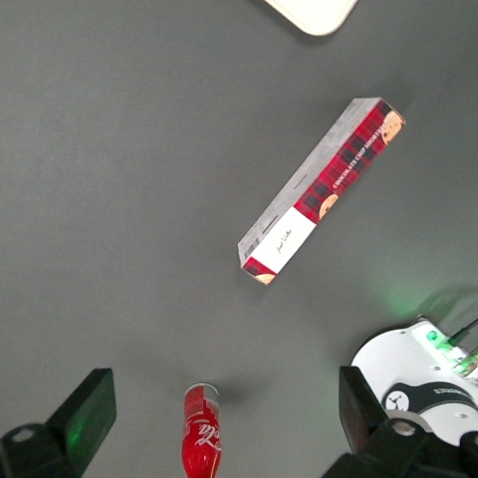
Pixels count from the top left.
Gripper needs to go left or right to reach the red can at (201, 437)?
left
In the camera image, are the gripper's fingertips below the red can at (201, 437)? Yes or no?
no
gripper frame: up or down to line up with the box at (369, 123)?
up
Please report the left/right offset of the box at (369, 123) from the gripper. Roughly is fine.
14 centimeters right
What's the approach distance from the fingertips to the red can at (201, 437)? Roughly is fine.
29 centimeters
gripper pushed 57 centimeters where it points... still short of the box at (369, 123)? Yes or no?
no
